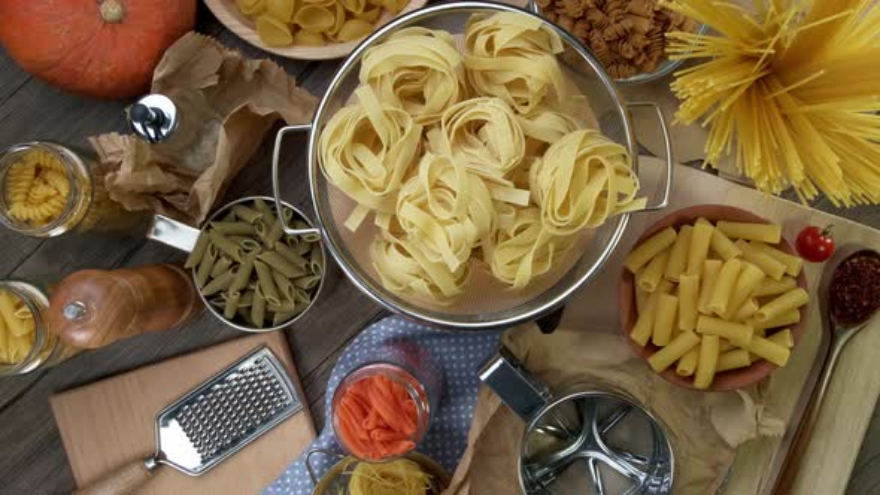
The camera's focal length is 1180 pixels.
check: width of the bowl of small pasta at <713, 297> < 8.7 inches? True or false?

true

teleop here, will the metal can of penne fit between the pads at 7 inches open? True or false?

true

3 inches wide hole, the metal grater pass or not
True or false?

true

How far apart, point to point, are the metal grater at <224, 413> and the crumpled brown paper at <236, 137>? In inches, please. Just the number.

8.1

